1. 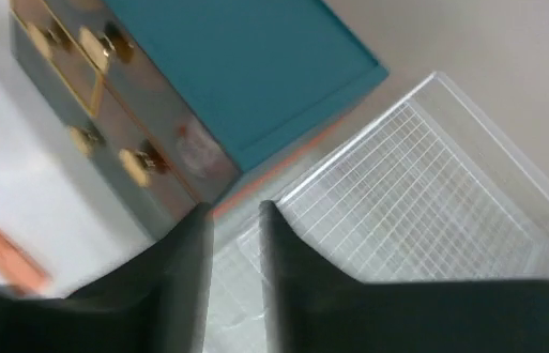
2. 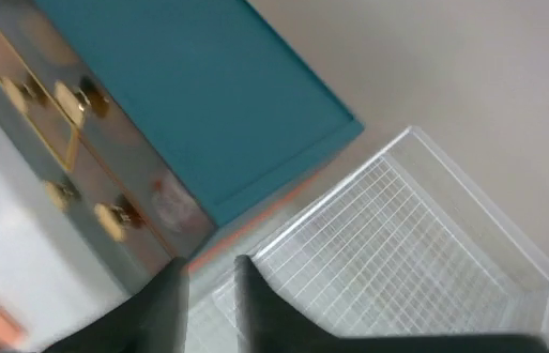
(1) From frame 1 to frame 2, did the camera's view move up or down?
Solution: up
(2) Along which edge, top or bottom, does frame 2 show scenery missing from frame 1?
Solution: top
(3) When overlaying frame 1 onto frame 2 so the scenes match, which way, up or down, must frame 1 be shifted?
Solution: down
